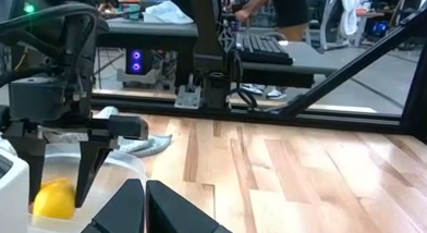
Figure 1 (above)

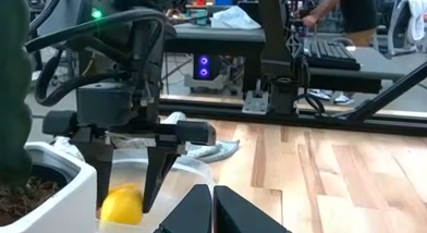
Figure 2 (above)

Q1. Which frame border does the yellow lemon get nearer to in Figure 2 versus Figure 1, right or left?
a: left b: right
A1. b

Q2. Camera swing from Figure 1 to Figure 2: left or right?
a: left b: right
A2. a

